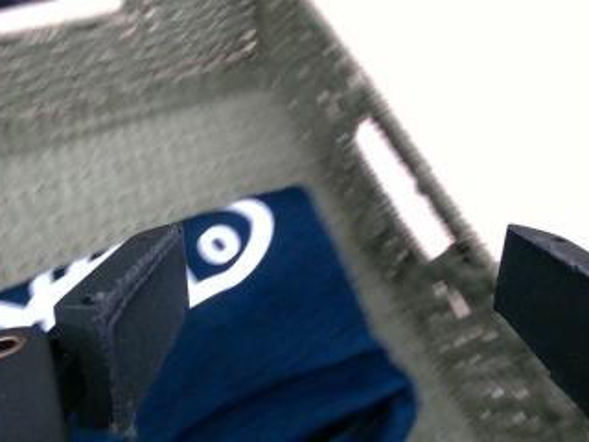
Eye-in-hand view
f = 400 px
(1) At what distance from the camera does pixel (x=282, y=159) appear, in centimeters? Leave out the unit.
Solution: 30.1
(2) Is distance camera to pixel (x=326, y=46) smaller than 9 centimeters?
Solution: no
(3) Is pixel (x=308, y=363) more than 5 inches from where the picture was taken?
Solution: yes
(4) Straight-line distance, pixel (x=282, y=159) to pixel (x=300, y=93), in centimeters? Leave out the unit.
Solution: 5.1
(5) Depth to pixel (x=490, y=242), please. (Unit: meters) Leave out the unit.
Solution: 0.289
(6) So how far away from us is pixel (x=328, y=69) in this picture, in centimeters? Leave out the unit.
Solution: 22.2
